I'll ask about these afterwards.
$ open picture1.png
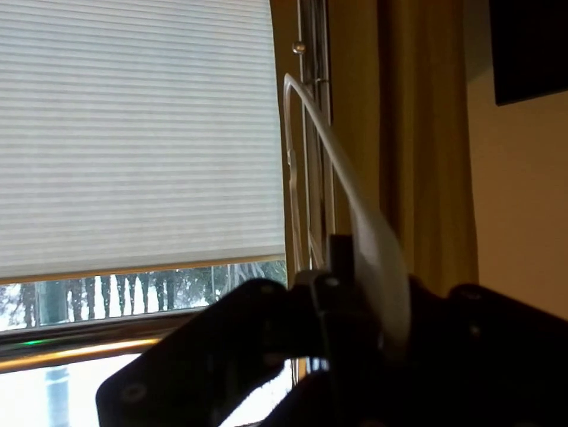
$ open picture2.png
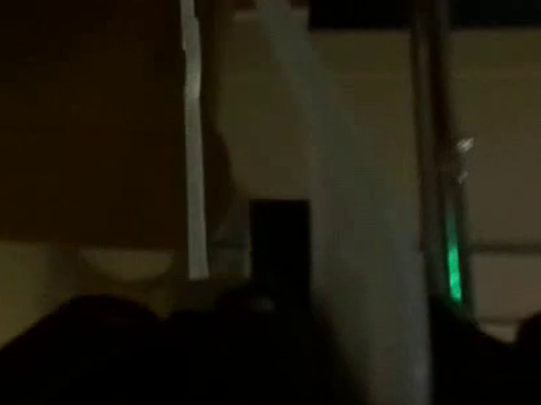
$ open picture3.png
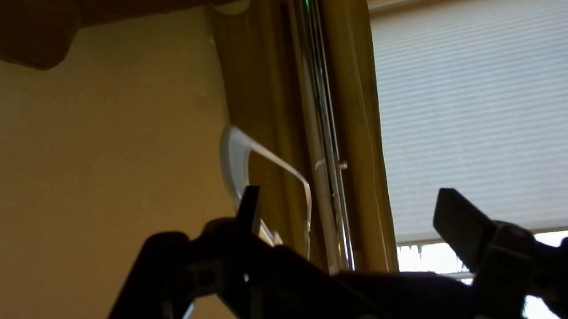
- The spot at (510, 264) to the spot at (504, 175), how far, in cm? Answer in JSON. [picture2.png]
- {"estimate_cm": 16.9}
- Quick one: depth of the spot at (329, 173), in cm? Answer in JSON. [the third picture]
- {"estimate_cm": 32.6}
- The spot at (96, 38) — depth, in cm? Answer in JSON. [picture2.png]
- {"estimate_cm": 124.0}
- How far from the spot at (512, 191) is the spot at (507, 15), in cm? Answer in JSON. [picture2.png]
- {"estimate_cm": 32.2}
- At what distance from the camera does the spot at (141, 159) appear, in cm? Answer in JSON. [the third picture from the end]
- {"estimate_cm": 110.2}
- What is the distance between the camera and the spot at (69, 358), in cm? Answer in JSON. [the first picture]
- {"estimate_cm": 26.3}
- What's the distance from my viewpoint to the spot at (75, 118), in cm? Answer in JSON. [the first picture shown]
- {"estimate_cm": 104.4}
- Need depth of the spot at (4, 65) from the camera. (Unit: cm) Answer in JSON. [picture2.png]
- {"estimate_cm": 122.4}
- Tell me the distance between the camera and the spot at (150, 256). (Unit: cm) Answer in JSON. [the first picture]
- {"estimate_cm": 110.5}
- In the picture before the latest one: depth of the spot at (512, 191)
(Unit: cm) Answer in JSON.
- {"estimate_cm": 172.4}
